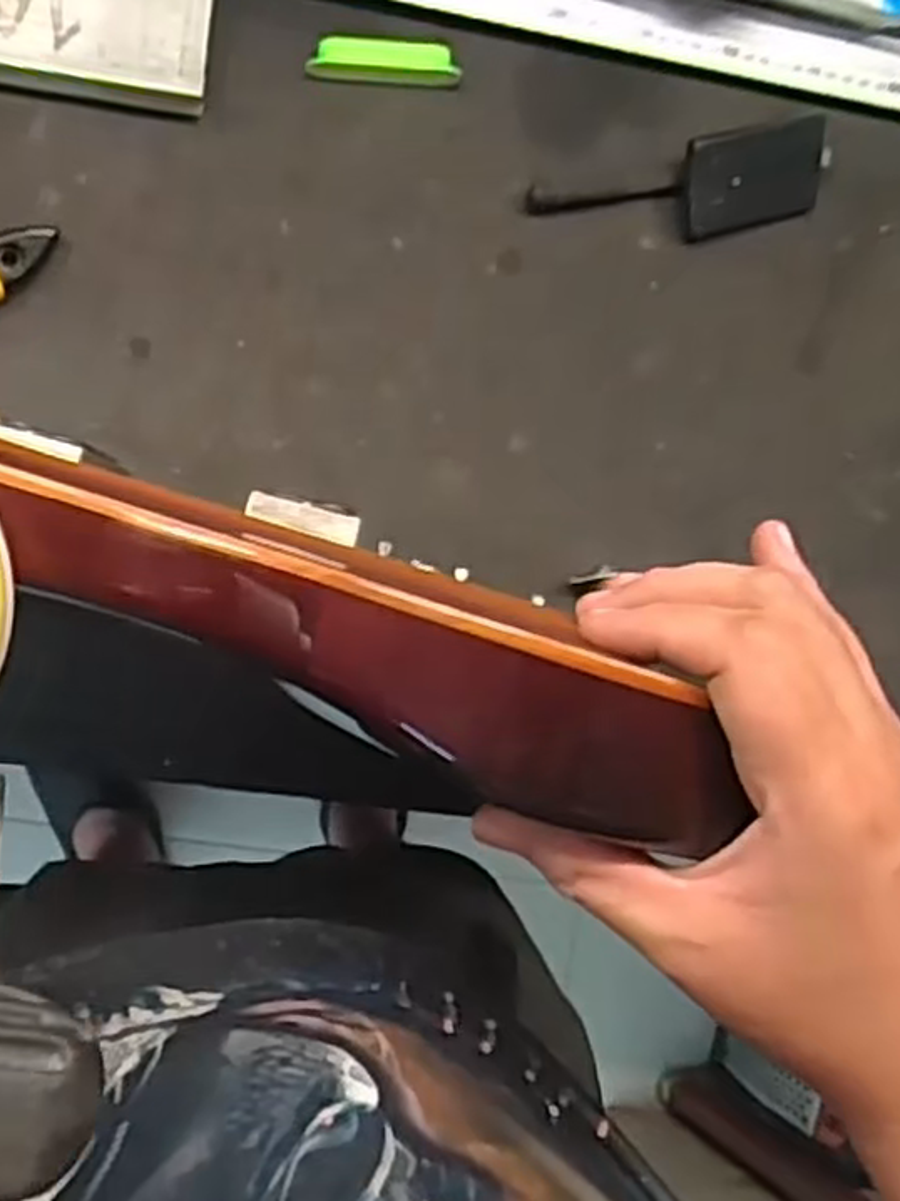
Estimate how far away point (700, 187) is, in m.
0.593
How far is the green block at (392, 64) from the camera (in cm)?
58.9
